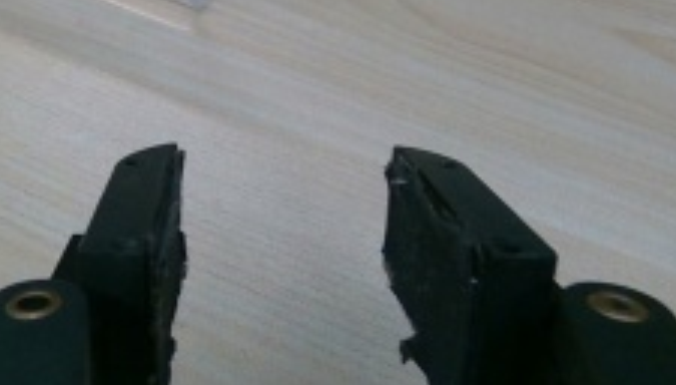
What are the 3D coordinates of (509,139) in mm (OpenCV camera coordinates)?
(45, -14, 185)

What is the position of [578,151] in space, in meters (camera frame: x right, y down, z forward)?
(0.062, -0.011, 0.185)

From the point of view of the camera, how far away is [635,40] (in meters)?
0.206

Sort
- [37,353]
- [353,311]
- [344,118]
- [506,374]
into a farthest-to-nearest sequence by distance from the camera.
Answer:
1. [344,118]
2. [353,311]
3. [506,374]
4. [37,353]

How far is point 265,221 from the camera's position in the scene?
6.56 inches

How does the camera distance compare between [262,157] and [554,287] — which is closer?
[554,287]

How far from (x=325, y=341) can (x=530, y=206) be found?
63 mm

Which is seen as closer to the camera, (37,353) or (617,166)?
(37,353)

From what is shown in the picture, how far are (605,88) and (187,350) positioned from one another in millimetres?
135

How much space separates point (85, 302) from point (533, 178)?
137 mm

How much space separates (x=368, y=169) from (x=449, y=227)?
3.73 inches

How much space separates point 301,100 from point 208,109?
1.05 inches

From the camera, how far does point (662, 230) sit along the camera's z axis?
0.578 feet

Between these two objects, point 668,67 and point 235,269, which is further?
point 668,67

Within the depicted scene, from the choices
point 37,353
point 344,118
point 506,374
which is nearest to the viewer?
point 37,353

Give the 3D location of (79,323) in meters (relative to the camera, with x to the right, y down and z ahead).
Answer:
(-0.026, 0.013, 0.063)

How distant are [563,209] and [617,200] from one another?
0.014 m

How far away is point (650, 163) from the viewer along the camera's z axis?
185 mm

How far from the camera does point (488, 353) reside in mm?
79

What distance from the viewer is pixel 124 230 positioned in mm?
75

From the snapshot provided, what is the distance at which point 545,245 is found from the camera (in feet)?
0.255

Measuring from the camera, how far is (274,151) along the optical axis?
0.579 ft

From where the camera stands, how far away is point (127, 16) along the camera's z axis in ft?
0.639
